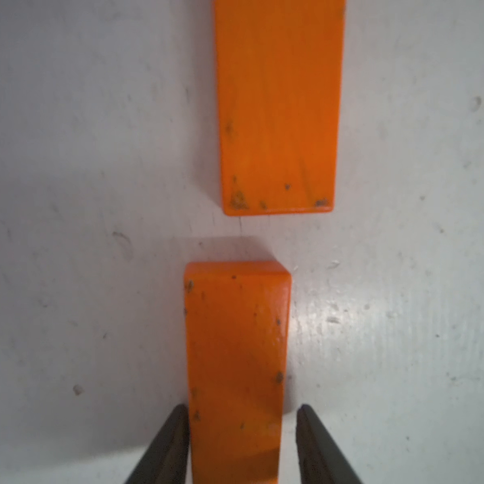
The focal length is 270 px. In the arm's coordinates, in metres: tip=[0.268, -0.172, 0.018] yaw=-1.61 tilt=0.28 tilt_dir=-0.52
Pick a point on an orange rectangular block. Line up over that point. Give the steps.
Orange rectangular block: pixel (278, 39)
Spot straight below the gripper: (229, 410)
Offset right in the image ≈ 0.009 m
Offset up in the image ≈ 0.100 m
Image right, in the arm's axes = (cos(yaw), sin(yaw)) = (cos(-1.61), sin(-1.61)) = (-0.039, -0.999)
Image up, in the arm's axes = (-sin(yaw), cos(yaw)) = (0.999, -0.039)
Move = offset right × image right + offset up × image up = 0.009 × (-0.039, -0.999) + 0.100 × (0.999, -0.039) = (0.100, -0.013) m
Target = tip + move = (0.268, -0.172) + (0.100, -0.013) = (0.368, -0.185) m
Distance to move = √(0.100² + (-0.013)²) = 0.101 m
Lined up before moving (within 0.02 m)? 0.101 ≥ 0.02, so no
